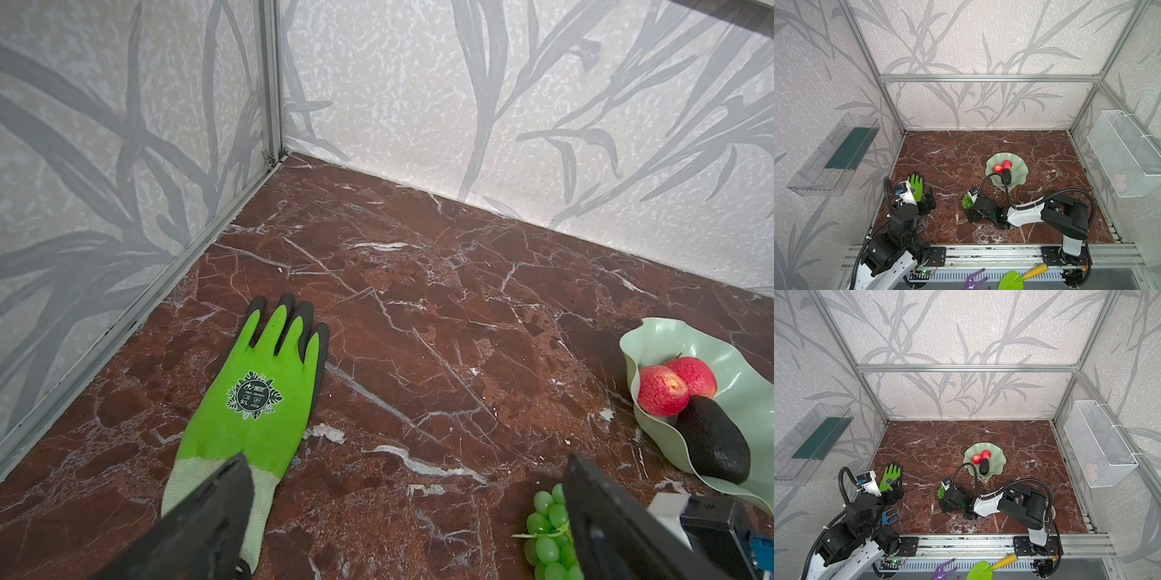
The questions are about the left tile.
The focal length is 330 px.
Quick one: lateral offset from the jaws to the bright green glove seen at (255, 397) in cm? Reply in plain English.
That's 13.9 cm to the left.

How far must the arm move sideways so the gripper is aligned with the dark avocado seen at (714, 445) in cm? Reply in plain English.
Around 33.6 cm to the right.

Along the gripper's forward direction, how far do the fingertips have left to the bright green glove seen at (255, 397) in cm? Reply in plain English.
About 17.1 cm, forward only.

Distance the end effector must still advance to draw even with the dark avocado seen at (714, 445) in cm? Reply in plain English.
Still 17.8 cm.

